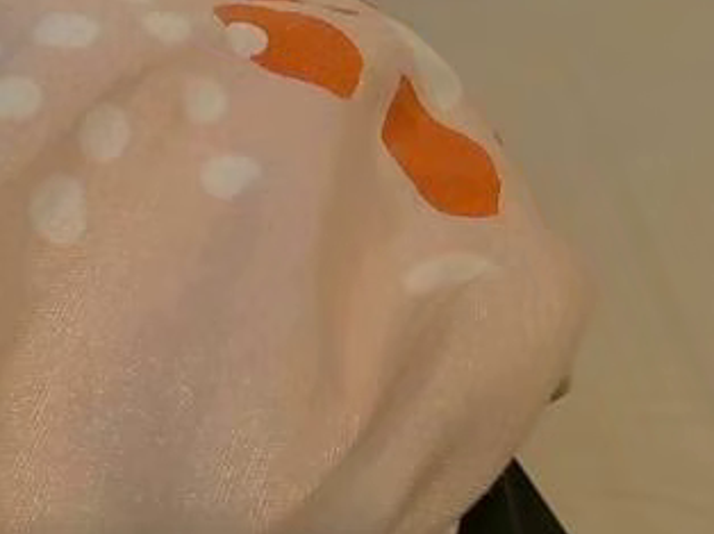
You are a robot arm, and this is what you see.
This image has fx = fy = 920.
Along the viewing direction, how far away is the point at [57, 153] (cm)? About 8.5 cm
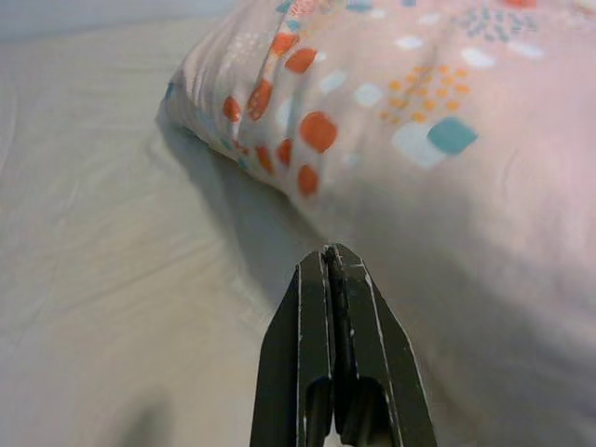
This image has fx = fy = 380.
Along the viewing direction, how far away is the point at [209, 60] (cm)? About 39.5 cm
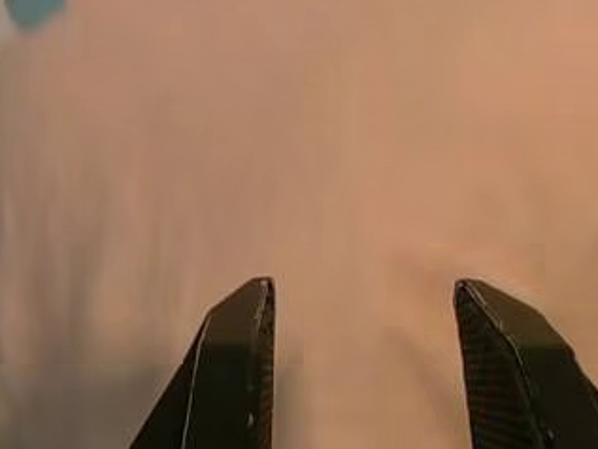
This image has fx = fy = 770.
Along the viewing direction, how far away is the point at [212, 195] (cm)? About 21.9 cm
